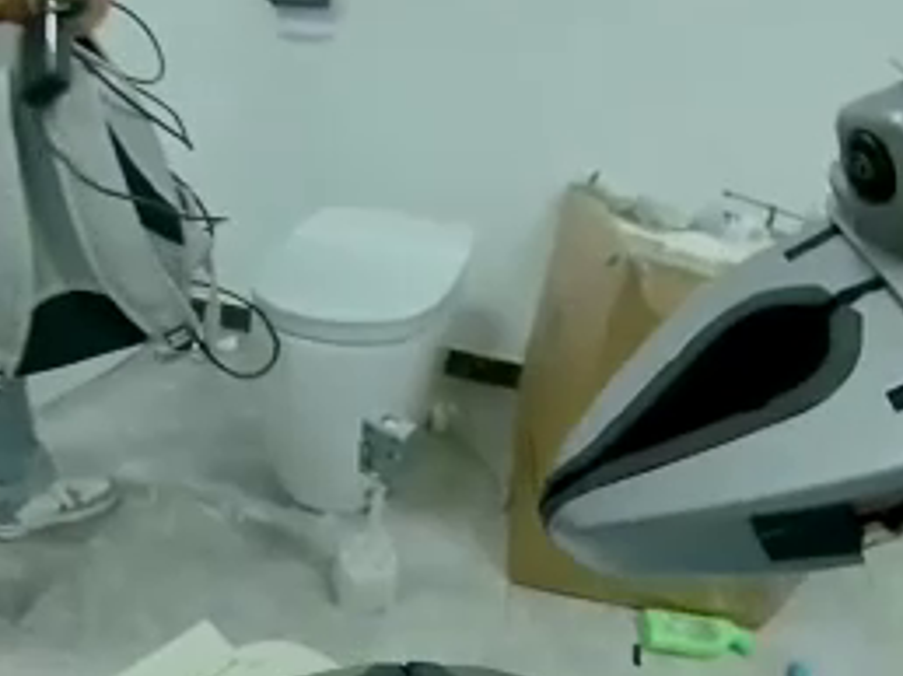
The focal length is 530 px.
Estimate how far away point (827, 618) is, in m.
1.00
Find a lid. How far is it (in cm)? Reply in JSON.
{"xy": [348, 271], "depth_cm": 101.7}
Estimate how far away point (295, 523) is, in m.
1.11
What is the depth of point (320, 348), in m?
0.86
